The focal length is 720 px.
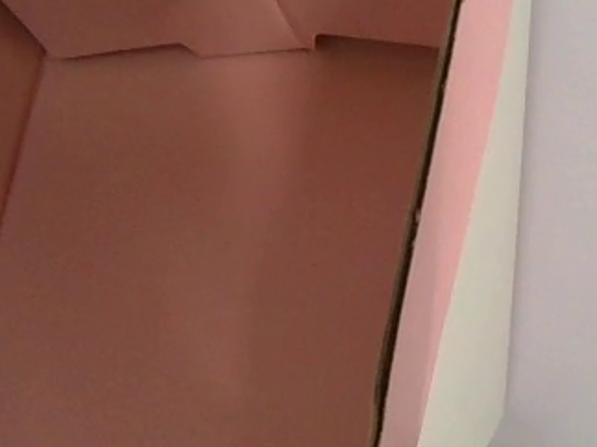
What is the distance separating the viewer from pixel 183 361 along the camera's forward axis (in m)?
0.149

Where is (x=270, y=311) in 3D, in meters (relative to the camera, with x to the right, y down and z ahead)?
(-0.005, 0.018, 0.145)

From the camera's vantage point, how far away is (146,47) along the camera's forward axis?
157 mm

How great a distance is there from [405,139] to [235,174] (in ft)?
0.117

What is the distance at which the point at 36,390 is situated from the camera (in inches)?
6.21

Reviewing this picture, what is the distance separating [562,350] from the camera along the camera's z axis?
59.3cm

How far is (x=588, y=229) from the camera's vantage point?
1.745ft

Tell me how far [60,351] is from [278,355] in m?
0.049

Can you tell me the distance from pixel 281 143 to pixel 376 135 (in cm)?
1.9

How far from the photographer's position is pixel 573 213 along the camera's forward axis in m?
0.534

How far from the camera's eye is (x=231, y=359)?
0.146 m

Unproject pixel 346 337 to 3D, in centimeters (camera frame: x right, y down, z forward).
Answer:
(0.9, 2.2, 14.0)

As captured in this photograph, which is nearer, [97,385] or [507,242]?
[97,385]

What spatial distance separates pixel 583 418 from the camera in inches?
24.18

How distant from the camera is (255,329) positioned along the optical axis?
146mm

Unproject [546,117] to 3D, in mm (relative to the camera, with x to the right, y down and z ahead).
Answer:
(179, -77, 513)

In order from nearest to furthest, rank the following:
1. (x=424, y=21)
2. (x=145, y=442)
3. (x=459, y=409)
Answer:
1. (x=424, y=21)
2. (x=145, y=442)
3. (x=459, y=409)

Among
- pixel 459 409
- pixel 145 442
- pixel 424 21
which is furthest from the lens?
pixel 459 409

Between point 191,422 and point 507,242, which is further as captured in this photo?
point 507,242

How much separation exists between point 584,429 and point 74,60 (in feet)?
1.925

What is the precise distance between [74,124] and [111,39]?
2.1cm

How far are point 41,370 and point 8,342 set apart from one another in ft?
0.033
